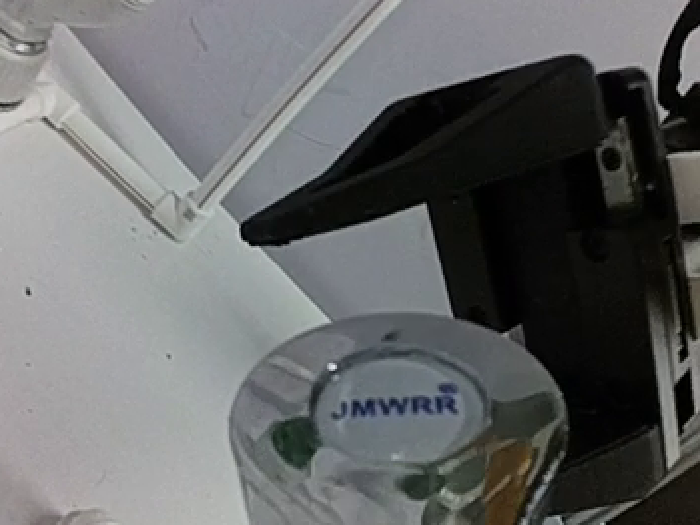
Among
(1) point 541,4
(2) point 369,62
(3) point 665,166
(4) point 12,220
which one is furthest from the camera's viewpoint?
(2) point 369,62

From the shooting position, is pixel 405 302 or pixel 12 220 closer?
pixel 12 220

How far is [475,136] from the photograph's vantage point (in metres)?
0.127

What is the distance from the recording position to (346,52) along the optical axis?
0.552 metres

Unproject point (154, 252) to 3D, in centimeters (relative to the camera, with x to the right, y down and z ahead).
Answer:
(-18.5, -0.8, 62.6)

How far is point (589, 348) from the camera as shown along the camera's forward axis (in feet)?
0.540

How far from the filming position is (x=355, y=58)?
70.3cm

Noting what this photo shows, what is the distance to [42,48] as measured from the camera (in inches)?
8.81

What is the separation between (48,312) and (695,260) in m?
0.461

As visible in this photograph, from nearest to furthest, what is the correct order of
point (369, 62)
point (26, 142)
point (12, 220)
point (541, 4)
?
point (12, 220), point (26, 142), point (541, 4), point (369, 62)

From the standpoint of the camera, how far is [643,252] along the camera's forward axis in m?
0.144

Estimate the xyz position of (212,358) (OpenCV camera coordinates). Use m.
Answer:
(-0.121, 0.085, 0.590)

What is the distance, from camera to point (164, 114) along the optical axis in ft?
2.561

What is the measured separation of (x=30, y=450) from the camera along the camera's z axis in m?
0.401

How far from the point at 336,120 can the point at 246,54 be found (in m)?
0.129

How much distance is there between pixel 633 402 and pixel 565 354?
23 millimetres

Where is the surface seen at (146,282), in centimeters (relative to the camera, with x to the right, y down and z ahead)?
(-18.2, 2.0, 59.2)

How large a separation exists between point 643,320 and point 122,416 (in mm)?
417

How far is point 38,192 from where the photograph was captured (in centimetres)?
55.9

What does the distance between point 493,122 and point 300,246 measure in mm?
656

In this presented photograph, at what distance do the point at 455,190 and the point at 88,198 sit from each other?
547 mm

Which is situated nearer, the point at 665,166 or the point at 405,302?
the point at 665,166

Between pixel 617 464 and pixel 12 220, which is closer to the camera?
pixel 617 464
